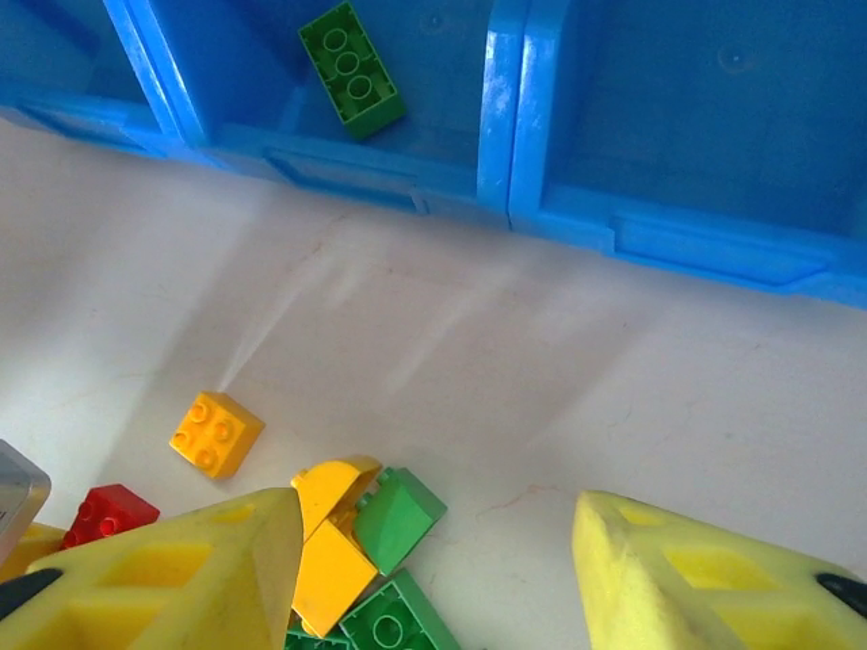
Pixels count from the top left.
- Right or left: which direction should I push the blue tray at (691, 141) to widen its gap from the photo's centre line? Format: JSON
- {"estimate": "right"}
- From the camera's view, if the gripper moved a little leftward, would the space between it and the green lego at (354, 75) get larger or smaller? Format: JSON
- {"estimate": "smaller"}
